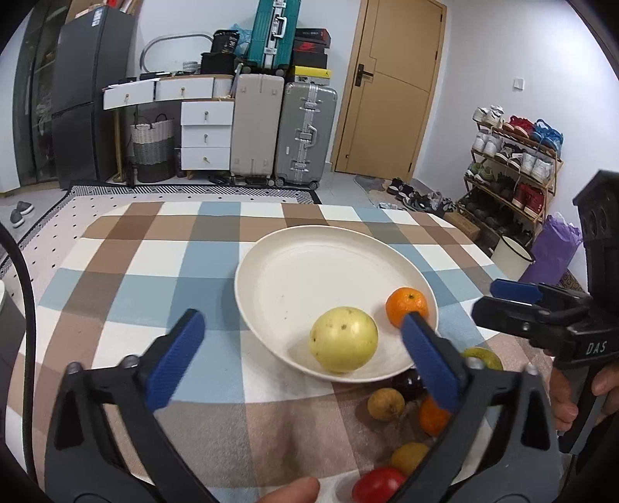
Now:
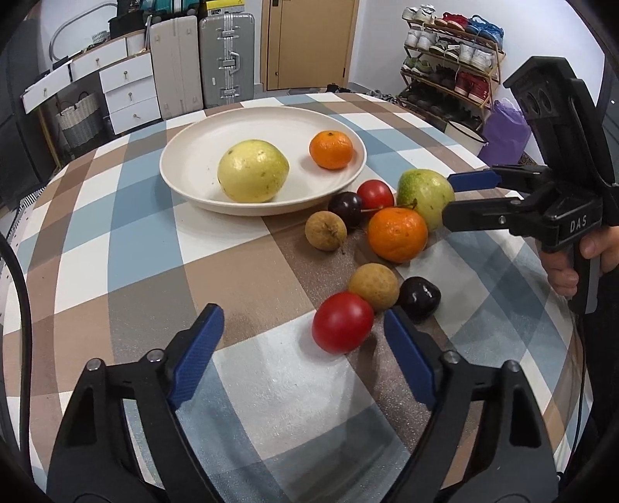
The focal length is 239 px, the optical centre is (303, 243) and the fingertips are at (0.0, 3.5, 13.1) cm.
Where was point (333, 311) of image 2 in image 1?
[374, 481]
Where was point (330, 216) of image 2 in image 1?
[396, 397]
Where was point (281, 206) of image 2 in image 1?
[355, 381]
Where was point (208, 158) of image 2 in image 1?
[283, 283]
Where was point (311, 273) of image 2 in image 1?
[363, 440]
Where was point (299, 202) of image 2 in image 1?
[372, 380]
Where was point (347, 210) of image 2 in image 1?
[410, 386]
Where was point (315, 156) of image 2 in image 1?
[390, 314]
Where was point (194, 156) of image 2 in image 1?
[268, 274]
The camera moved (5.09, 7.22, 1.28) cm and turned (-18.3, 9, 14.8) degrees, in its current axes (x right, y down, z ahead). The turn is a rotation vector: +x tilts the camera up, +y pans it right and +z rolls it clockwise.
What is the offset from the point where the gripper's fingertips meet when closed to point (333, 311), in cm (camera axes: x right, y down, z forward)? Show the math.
Same point in image 1: (374, 481)
Lens distortion: too large to triangulate
Estimated depth ≈ 13.2 cm
Right of the camera ≈ 1.7 cm
Down from the camera ≈ 3.9 cm
Offset = (right, down, depth) − fingertips = (1.7, 3.9, 13.2) − (0.0, 3.5, 13.1) = (1.7, 0.4, 0.1) cm
Is that point where the fingertips would close? yes
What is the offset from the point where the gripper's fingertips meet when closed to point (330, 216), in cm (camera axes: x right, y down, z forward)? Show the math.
Same point in image 1: (396, 397)
Lens distortion: too large to triangulate
Estimated depth ≈ 18.5 cm
Right of the camera = (x − centre x) × depth ÷ focal length = (330 − 303) × 18.5 ÷ 239 = 2.1 cm
Down from the camera = (y − centre y) × depth ÷ focal length = (216 − 243) × 18.5 ÷ 239 = -2.1 cm
Offset = (right, down, depth) − fingertips = (2.1, -2.1, 18.5) − (0.0, 3.5, 13.1) = (2.1, -5.6, 5.4) cm
Is that point where the fingertips would close? no
